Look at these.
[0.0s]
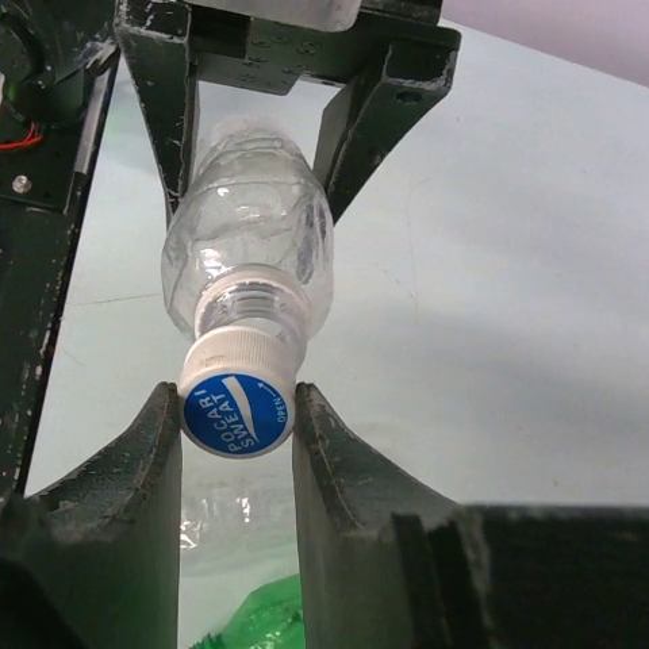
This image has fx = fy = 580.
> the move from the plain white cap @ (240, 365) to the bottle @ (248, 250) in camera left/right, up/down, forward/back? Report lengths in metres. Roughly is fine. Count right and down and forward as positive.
[+0.00, -0.03, +0.04]
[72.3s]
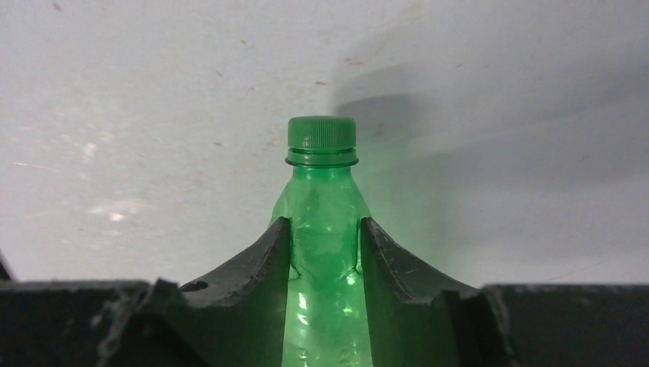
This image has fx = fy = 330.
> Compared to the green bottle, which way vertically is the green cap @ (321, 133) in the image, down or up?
up
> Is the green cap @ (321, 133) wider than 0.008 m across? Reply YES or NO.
YES
